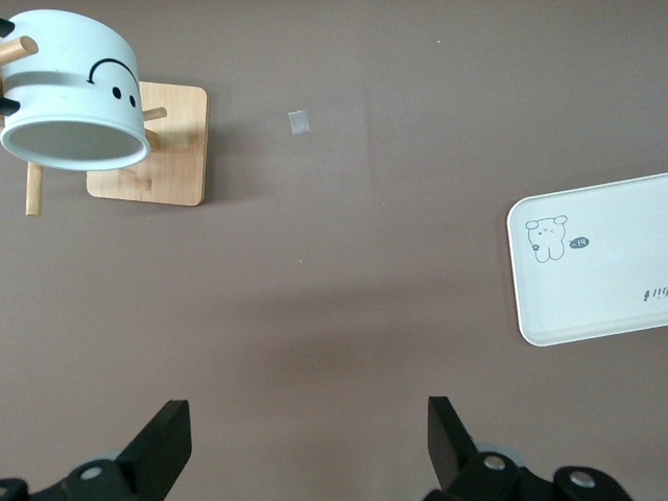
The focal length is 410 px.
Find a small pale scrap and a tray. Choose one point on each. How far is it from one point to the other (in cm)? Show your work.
Small pale scrap: pixel (297, 117), depth ≈ 55.4 cm
Tray: pixel (588, 245), depth ≈ 57.3 cm
Offset in the image plane ≈ 44.8 cm
Depth offset = 57.3 − 55.4 = 1.9 cm
Distance = √(offset in the image plane² + depth offset²) = √(44.8² + 1.9²) = 44.8 cm
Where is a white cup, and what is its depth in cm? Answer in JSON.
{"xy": [77, 120], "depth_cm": 27.0}
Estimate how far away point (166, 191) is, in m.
0.56
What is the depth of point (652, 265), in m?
0.58
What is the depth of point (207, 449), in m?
0.61
